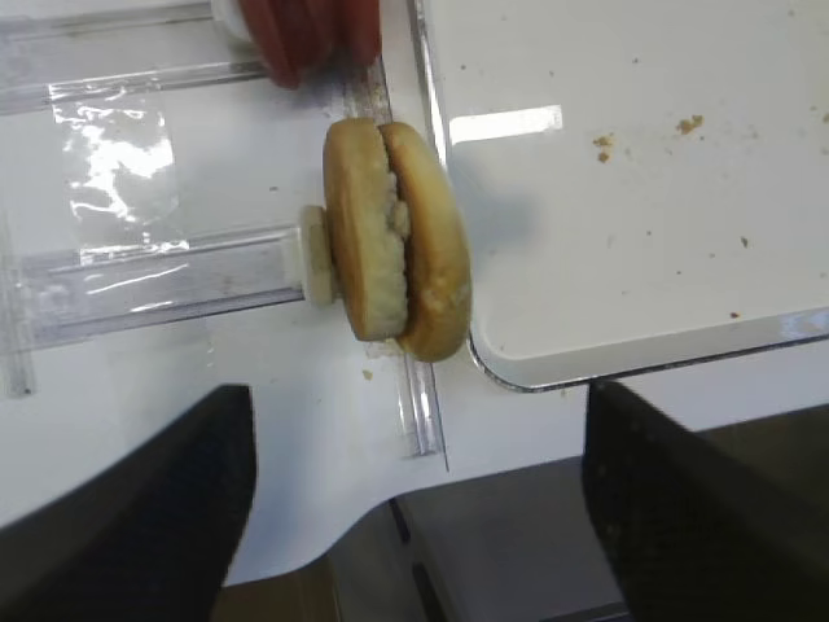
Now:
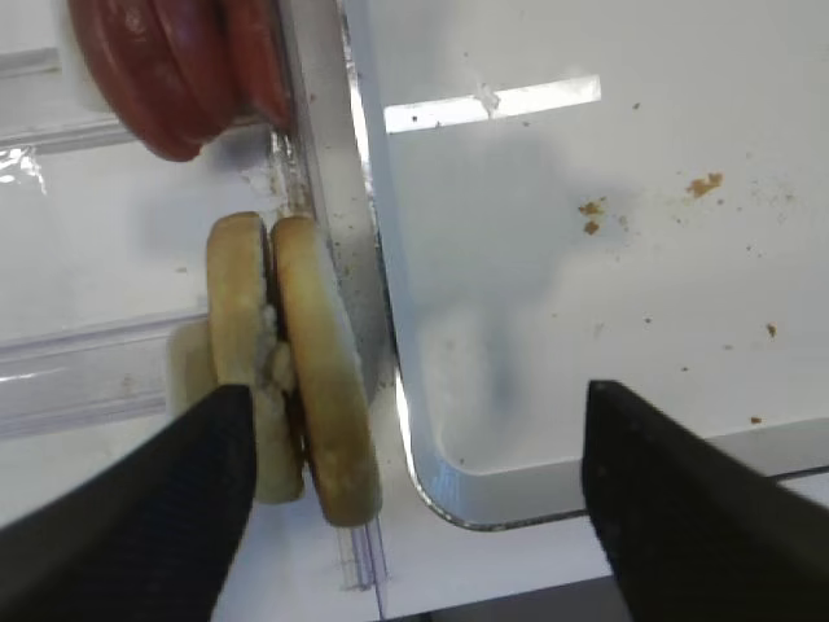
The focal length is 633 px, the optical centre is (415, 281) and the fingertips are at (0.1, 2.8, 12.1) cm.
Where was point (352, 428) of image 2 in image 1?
[460, 257]
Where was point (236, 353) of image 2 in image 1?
[371, 201]
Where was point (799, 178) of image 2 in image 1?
[761, 120]
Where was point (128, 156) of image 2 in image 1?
[230, 95]
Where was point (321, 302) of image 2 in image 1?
[434, 168]
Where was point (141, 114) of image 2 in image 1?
[277, 40]
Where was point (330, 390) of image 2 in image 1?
[444, 229]
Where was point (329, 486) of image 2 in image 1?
[436, 307]
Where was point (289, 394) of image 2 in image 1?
[405, 239]
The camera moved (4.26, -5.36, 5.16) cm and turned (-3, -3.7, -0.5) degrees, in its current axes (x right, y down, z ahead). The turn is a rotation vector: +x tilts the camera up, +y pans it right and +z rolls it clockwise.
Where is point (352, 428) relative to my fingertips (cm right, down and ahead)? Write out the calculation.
Same point in image 1: (460, 257)
Lens distortion: small
Without the rotation = (460, 257) rotated by (3, 3.7, 0.5) degrees = (502, 224)
Shift in y = 224 - 428 = -204 px
Pixels from centre = 224 - 281 = -57 px
Depth = (focal length * move down - pixels from centre * move ahead) / shift = (633 * (-5.36) - (-57) * 5.16) / (-204) = (-3392.88 - (-294.12)) / (-204) = -3098.76 / (-204) = 15.2 cm
Right of the camera = (x - centre x) * depth / focal length = (352 - 415) * 15.2 / 633 = -1.5 cm
Down from the camera = (y - centre y) * depth / focal length = (428 - 281) * 15.2 / 633 = 3.5 cm
Offset = (right, down, depth) - fingertips = (-1.5, 3.5, 15.2) - (0.1, 2.8, 12.1) = (-1.6, 0.7, 3.1) cm
Is that point where the fingertips would close? no
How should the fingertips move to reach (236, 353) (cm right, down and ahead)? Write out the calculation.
Same point in image 1: (371, 201)
Lens distortion: small
Without the rotation = (371, 201) rotated by (3, 3.7, 0.5) degrees = (413, 167)
Shift in y = 167 - 353 = -186 px
Pixels from centre = 167 - 281 = -114 px
Depth = (focal length * move down - pixels from centre * move ahead) / shift = (633 * (-5.36) - (-114) * 5.16) / (-186) = (-3392.88 - (-588.24)) / (-186) = -2804.64 / (-186) = 15.1 cm
Right of the camera = (x - centre x) * depth / focal length = (236 - 415) * 15.1 / 633 = -4.3 cm
Down from the camera = (y - centre y) * depth / focal length = (353 - 281) * 15.1 / 633 = 1.7 cm
Offset = (right, down, depth) - fingertips = (-4.3, 1.7, 15.1) - (0.1, 2.8, 12.1) = (-4.4, -1.1, 3.0) cm
Is that point where the fingertips would close? no
